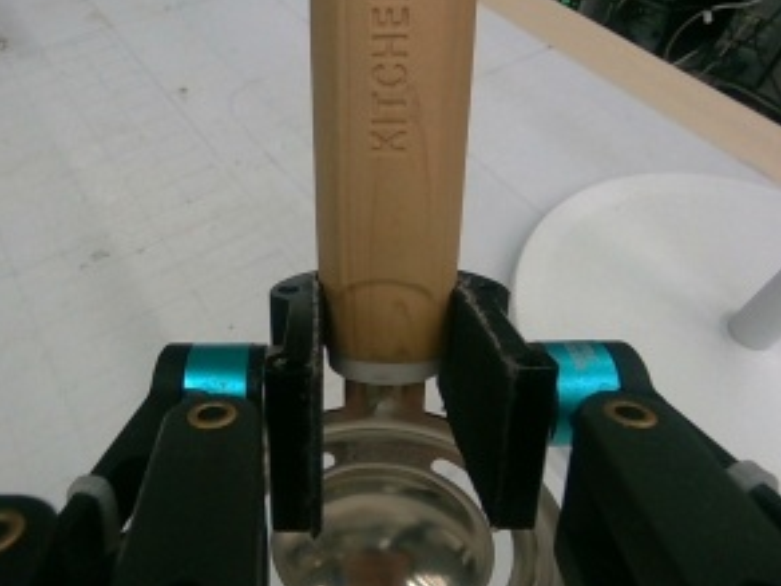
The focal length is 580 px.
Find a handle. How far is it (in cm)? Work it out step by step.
Location: (386, 151)
Opposite edges: (316, 181), (464, 181)
Apparent size = 464 - 316 = 148 px
Actual size ≈ 2.4 cm
Depth = focal length * actual size / apparent size = 580 * 2.4 / 148 = 9.4 cm
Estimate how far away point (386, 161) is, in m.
0.093
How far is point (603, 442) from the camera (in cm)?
6.4
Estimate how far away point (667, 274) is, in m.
0.266
